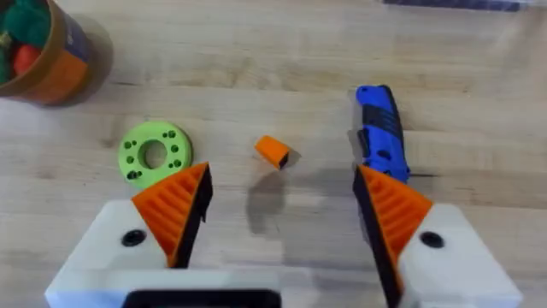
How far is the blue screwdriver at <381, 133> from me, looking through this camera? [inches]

Around 14.7 in

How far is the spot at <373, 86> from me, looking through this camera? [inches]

Around 15.2 in

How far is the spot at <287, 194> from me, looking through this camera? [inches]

Around 15.9 in

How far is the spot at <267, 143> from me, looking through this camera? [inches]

Around 13.8 in

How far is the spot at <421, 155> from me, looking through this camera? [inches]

Around 16.0 in

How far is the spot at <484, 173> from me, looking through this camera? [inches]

Around 15.8 in

